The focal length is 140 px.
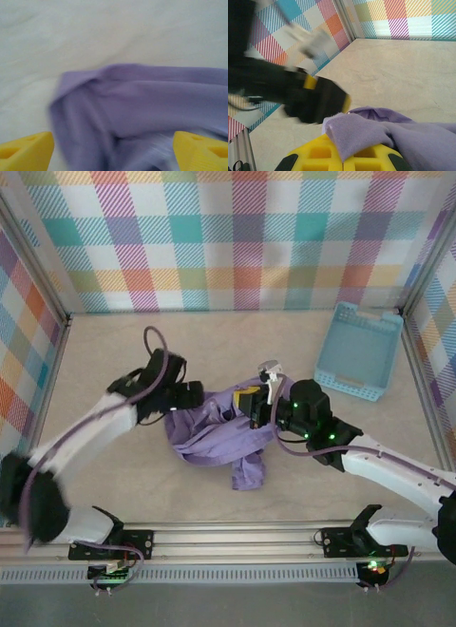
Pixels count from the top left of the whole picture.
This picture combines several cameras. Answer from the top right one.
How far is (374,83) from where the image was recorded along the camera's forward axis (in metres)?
0.471

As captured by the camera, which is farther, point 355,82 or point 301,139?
point 355,82

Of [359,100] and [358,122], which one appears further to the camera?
[359,100]

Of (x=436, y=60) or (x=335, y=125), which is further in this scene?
(x=436, y=60)

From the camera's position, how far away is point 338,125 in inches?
2.94

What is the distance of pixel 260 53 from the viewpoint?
1.893ft

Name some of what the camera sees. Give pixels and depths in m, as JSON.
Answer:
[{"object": "t-shirt", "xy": [359, 133], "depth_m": 0.074}]

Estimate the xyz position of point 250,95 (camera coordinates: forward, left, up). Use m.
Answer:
(0.175, 0.114, -0.012)

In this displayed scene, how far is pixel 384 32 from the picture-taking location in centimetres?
66.4

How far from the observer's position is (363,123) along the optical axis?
8.1 cm

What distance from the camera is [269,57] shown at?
0.601 m

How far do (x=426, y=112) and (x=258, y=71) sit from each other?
35.0cm

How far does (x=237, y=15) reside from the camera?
0.127 metres

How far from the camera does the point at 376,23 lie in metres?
0.658

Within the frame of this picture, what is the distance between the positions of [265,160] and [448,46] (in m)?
0.682

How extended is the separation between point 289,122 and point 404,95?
0.403m

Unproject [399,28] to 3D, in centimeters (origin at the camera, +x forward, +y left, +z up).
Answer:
(59.1, -25.3, 24.4)

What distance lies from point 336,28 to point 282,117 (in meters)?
0.533
